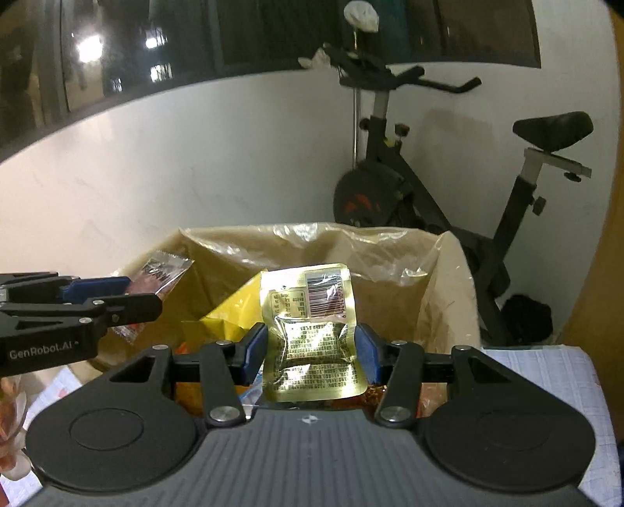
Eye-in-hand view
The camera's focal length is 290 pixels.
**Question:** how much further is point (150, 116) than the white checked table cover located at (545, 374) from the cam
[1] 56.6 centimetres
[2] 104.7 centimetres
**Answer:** [1]

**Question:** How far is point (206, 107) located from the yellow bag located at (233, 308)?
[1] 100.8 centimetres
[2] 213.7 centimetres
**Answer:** [1]

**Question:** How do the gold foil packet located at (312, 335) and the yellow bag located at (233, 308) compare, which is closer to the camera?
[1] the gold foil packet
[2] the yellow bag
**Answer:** [1]

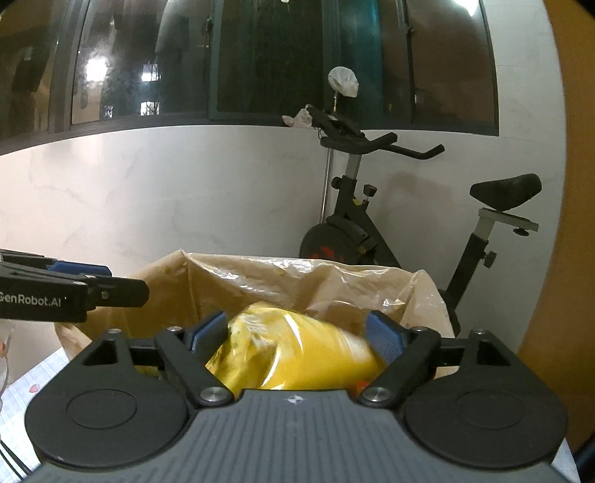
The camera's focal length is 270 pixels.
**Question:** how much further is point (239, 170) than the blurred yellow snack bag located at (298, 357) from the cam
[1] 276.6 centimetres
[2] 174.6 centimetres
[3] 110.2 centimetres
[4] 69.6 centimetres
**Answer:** [3]

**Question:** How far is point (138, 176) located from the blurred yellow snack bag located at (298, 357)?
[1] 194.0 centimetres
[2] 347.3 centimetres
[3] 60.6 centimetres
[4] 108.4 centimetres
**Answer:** [4]

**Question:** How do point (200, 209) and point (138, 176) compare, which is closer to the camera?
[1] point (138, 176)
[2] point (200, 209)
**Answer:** [1]

